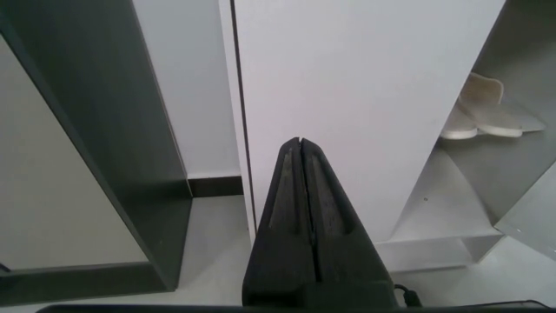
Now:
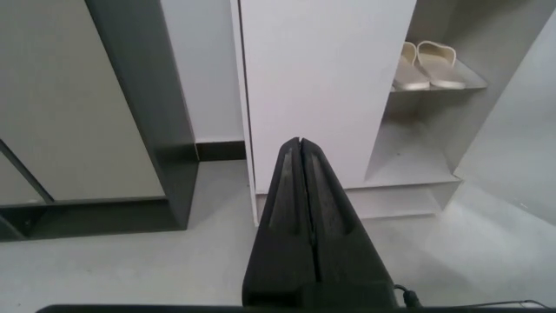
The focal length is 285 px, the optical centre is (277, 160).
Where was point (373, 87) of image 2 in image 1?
[412, 143]
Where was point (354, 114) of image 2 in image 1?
[384, 172]
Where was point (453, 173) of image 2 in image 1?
[494, 225]
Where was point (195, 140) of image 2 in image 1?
[187, 176]
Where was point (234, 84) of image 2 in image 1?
[232, 116]
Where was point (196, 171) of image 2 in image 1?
[189, 210]
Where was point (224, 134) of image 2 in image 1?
[221, 168]
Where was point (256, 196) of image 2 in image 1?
hidden
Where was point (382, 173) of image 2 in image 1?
[409, 225]
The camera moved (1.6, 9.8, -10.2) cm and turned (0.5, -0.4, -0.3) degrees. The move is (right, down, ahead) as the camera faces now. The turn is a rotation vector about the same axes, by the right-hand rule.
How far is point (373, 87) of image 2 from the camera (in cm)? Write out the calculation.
In image 1: (412, 143)
Lens distortion: small
Without the rotation = (412, 143) rotated by (-0.5, 0.4, 0.3) degrees = (414, 146)
Shift in y = 146 − 87 = 59 px
Pixels from centre = 146 − 160 = -14 px
Depth = (focal length × move down − pixels from centre × move ahead) / shift = (285 × 9.8 − (-14) × (-10.2)) / 59 = (2793 − 142.8) / 59 = 2650.2 / 59 = 44.9 cm
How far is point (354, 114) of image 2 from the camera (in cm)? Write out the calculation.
In image 1: (384, 172)
Lens distortion: small
Without the rotation = (384, 172) rotated by (-0.5, 0.4, 0.3) degrees = (386, 175)
Shift in y = 175 − 114 = 61 px
Pixels from centre = 175 − 160 = 15 px
Depth = (focal length × move down − pixels from centre × move ahead) / shift = (285 × 9.8 − 15 × (-10.2)) / 61 = (2793 − (-153)) / 61 = 2946 / 61 = 48.3 cm
